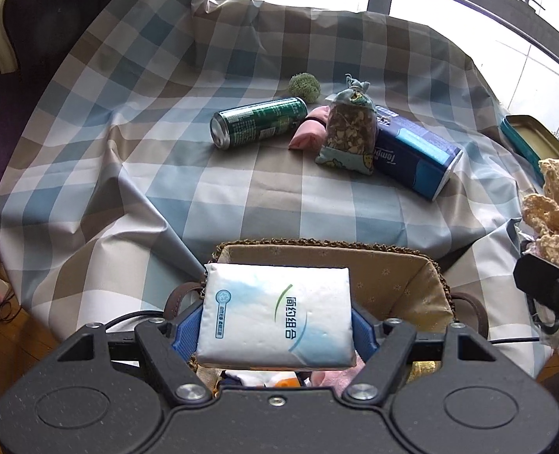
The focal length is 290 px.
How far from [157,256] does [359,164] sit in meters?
0.269

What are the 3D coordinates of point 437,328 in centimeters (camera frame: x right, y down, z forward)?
(15.6, 9.9, 24.6)

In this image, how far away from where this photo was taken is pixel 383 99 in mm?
599

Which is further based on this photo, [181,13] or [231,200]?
[181,13]

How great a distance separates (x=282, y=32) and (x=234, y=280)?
656mm

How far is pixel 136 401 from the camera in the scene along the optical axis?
0.169 feet

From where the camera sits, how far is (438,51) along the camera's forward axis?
1.876 feet

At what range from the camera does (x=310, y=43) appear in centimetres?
58.1

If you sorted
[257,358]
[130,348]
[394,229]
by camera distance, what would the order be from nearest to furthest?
[130,348]
[257,358]
[394,229]

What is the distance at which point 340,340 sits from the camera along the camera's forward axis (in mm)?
109

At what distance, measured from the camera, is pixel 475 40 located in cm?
66.8

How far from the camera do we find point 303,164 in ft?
1.257

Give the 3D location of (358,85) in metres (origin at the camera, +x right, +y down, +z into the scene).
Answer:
(0.104, -0.190, 0.347)

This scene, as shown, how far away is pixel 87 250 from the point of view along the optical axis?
0.246 metres

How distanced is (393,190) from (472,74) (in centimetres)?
56.5

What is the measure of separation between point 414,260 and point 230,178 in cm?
23.4

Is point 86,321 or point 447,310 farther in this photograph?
point 447,310
